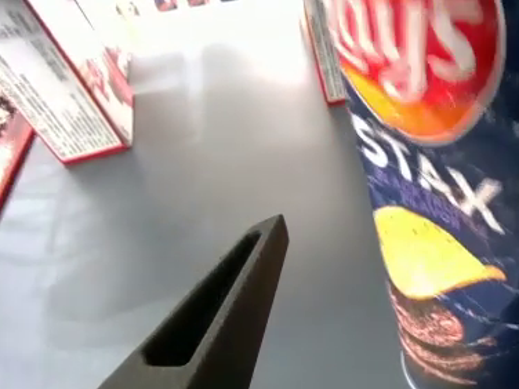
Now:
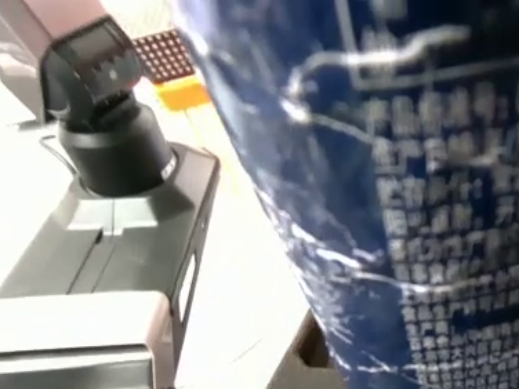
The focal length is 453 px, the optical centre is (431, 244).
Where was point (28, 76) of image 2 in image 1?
out of view
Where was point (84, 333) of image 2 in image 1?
out of view
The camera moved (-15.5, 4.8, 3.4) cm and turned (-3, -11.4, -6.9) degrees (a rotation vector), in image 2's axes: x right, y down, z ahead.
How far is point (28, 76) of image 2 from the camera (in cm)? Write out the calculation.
Same point in image 1: out of view, so can't triangulate
Depth by eye ≈ 33.7 cm
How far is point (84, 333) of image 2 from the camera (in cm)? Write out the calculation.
Same point in image 1: out of view, so can't triangulate
Depth by eye ≈ 34.1 cm
